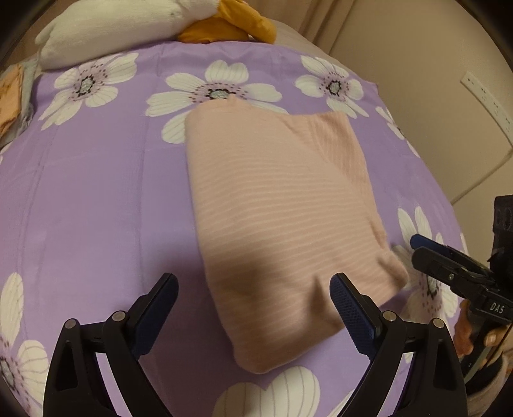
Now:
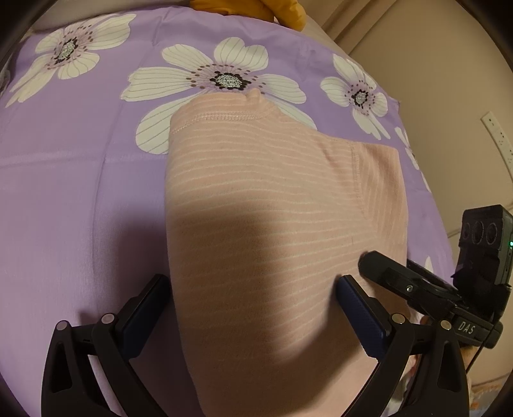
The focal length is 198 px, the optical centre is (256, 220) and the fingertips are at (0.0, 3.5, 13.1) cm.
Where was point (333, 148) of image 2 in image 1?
[293, 121]
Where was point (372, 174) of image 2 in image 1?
[327, 133]
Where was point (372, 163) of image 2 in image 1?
[325, 125]
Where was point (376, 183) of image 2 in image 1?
[331, 138]
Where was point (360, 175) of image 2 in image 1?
[318, 135]
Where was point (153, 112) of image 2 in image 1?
[171, 121]
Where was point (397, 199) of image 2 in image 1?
[349, 144]
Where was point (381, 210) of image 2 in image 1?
[338, 155]
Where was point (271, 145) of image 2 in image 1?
[246, 126]
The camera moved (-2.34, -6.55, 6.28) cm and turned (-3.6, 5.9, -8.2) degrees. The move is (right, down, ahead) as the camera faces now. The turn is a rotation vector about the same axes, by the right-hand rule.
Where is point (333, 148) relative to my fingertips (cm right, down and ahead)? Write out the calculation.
Same point in image 1: (293, 121)
Lens distortion: large, but it has little effect on this depth
Without the rotation = (293, 121) rotated by (3.6, -5.9, 8.2) degrees = (288, 112)
Parallax in x = 288 - 333 = -45 px
Pixels from centre = 288 - 256 = 32 px
Depth = (focal length · move right - pixels from centre · move ahead) / parallax = (198 · (-2.34) - 32 · 6.28) / (-45) = (-463.32 - 200.96) / (-45) = -664.28 / (-45) = 14.8 cm
Right of the camera ≈ 6.4 cm
Down from the camera ≈ -6.0 cm
Offset = (right, down, depth) - fingertips = (6.4, -6.0, 14.8) - (0.0, 3.5, 13.1) = (6.4, -9.5, 1.7) cm
Would the fingertips close on that exact spot? no
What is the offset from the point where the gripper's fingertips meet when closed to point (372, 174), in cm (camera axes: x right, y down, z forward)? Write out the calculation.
Same point in image 1: (327, 133)
Lens distortion: too large to triangulate
Estimated depth ≈ 14.8 cm
Right of the camera ≈ 10.1 cm
Down from the camera ≈ -4.0 cm
Offset = (right, down, depth) - fingertips = (10.1, -4.0, 14.8) - (0.0, 3.5, 13.1) = (10.1, -7.5, 1.7) cm
Would the fingertips close on that exact spot? no
